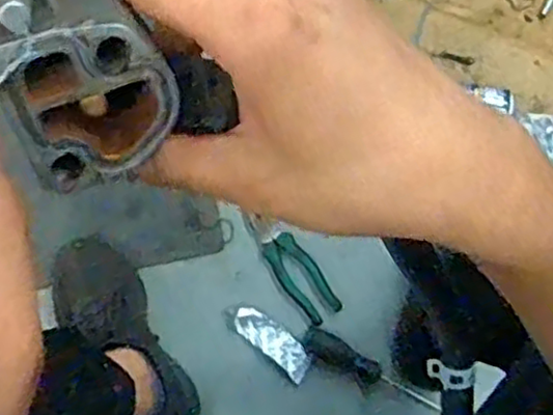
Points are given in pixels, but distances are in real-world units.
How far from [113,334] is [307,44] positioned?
2.559 ft

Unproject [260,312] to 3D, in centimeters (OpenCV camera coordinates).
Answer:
(-2.0, 14.1, 96.9)

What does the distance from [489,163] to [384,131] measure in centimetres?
4.2

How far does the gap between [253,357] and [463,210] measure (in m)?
0.766

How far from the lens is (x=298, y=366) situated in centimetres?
96.6

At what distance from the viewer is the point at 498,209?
0.238m

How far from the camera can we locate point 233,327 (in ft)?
3.167

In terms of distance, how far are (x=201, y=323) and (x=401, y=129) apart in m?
0.774

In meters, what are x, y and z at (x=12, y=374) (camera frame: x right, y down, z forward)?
(-0.066, 0.042, 0.186)

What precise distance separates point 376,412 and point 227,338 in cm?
22.1

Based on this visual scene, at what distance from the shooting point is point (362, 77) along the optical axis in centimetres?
21.8

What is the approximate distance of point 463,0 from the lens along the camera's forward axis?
1063 mm

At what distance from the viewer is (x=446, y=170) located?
22.7 cm

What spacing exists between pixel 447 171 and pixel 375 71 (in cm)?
4.0

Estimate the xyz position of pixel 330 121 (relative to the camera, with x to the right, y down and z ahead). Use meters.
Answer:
(0.017, -0.027, 0.220)

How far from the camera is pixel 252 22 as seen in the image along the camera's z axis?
211 mm

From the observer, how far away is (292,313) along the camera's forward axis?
0.971 metres

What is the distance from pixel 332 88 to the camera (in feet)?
0.708
